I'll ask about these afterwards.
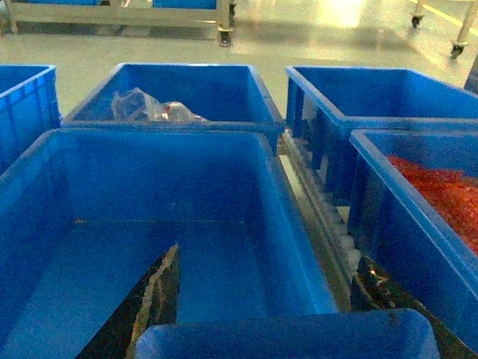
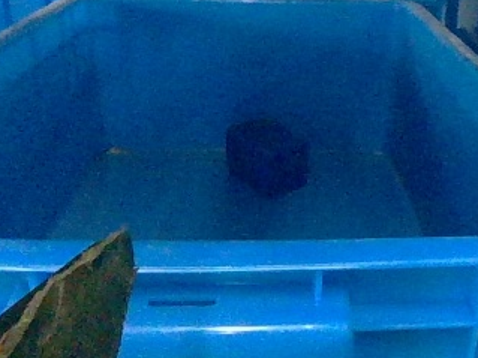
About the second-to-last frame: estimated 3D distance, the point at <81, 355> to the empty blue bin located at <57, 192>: 56.6 centimetres.
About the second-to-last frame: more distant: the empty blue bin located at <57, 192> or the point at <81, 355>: The empty blue bin located at <57, 192>.
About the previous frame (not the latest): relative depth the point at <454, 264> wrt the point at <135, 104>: -49.2 centimetres.
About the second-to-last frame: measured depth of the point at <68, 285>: 52.1 centimetres.
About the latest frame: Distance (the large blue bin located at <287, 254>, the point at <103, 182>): 42.1 centimetres.
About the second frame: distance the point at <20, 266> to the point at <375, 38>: 45.0 centimetres.
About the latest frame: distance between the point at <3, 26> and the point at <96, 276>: 77.4 centimetres.
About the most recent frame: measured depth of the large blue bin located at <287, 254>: 18.0 centimetres.
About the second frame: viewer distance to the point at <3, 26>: 79.2 centimetres.
